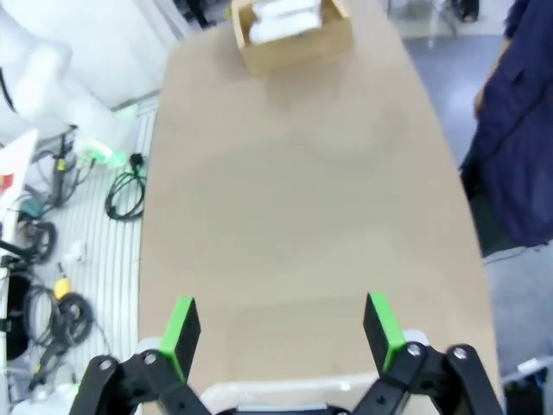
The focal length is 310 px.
the surface at (320,143) distance from lens (meters):
0.56
closer one (the surface at (166,207), the surface at (20,335)):
surface at (166,207)
the surface at (283,93) minus the surface at (309,297) depth (meters):
0.16
nearer item, the surface at (425,399) vs the surface at (365,133):
surface at (425,399)
dist the surface at (20,335) to the surface at (320,143) (meters):
1.06
estimated 3D distance, the surface at (166,207) to the surface at (365,133) (meters):
0.40
